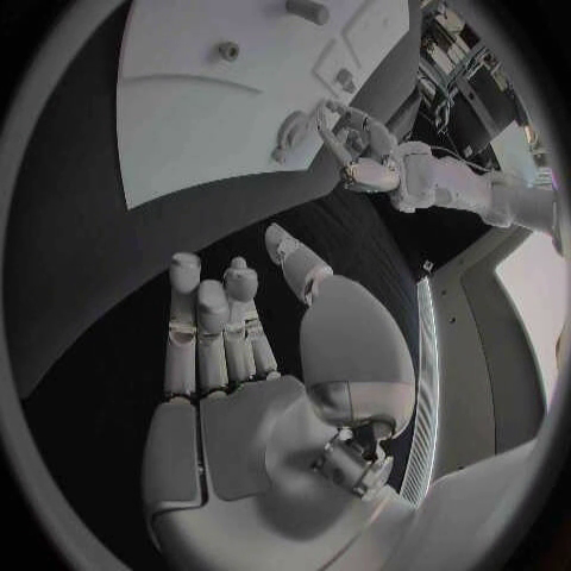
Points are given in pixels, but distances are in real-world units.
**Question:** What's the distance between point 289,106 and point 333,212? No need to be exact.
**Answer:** about 1780 millimetres

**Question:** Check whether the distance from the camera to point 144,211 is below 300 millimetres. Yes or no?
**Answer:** yes

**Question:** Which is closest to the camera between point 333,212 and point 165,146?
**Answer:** point 165,146

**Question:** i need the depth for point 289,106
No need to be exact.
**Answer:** about 177 millimetres

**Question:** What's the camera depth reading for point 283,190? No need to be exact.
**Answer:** about 410 millimetres

